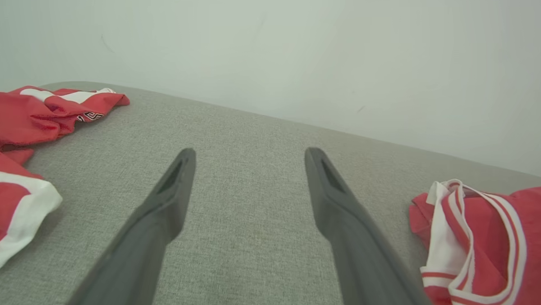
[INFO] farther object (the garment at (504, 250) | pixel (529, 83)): pixel (529, 83)
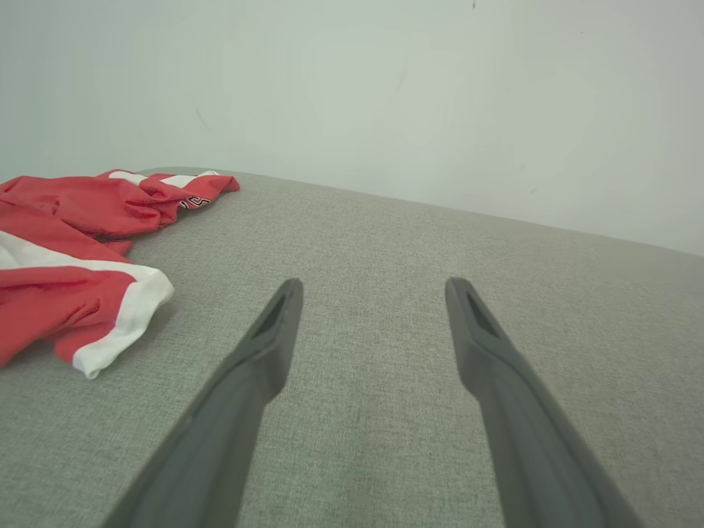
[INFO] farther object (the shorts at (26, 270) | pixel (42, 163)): pixel (42, 163)
